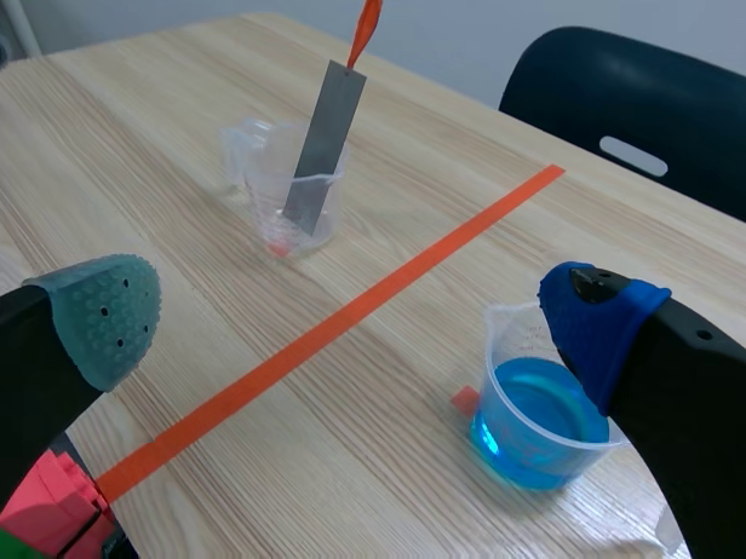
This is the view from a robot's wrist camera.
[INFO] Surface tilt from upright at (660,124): 11°
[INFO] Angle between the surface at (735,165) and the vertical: 12°
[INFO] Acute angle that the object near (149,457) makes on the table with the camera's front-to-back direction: 43°
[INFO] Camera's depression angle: 47°
